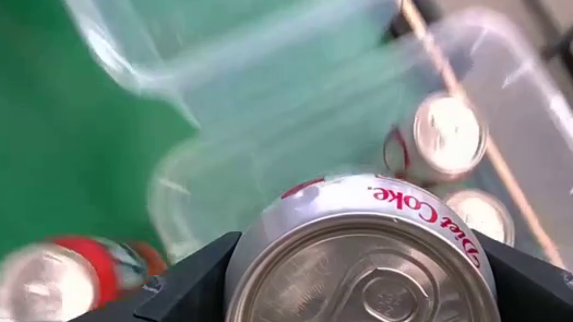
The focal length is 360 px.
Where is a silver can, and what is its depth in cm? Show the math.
Pixel: (482, 212)
Endpoints: (449, 195), (514, 228)
Span in the image = √((514 - 449)² + (228 - 195)²) = 73 px
Physical span ≈ 5.0 cm
Depth = focal length · physical span / span in the image = 360 · 5.0 / 73 = 24.7 cm
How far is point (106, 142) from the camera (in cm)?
34.8
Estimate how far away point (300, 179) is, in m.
0.360
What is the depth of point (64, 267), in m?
0.212
